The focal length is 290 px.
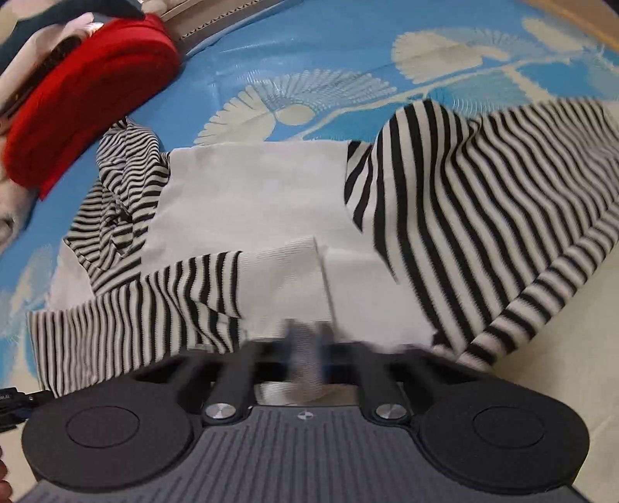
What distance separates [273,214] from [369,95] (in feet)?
0.576

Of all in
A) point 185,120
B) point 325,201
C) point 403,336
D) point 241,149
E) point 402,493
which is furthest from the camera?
point 185,120

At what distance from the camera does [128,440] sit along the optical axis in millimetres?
41

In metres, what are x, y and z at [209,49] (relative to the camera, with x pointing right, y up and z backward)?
(-0.254, 0.543, -0.558)

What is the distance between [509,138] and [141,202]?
38.7 centimetres

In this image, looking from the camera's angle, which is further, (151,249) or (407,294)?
(151,249)

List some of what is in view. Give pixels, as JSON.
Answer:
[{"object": "red cushion", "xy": [85, 96]}]

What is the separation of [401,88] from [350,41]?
0.179 m

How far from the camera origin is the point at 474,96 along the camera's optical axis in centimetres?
22.8

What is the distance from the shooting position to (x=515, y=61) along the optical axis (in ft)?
0.766

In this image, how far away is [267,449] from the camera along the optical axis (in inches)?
1.80

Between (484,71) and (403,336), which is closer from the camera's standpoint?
(403,336)

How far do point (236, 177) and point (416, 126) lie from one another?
0.550ft

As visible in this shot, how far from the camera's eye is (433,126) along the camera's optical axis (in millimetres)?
188

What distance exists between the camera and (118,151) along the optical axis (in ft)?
1.212

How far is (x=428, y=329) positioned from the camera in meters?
0.158

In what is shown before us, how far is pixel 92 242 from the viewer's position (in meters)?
0.307

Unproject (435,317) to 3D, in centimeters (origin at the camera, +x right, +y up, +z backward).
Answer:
(7.6, -3.5, -16.0)
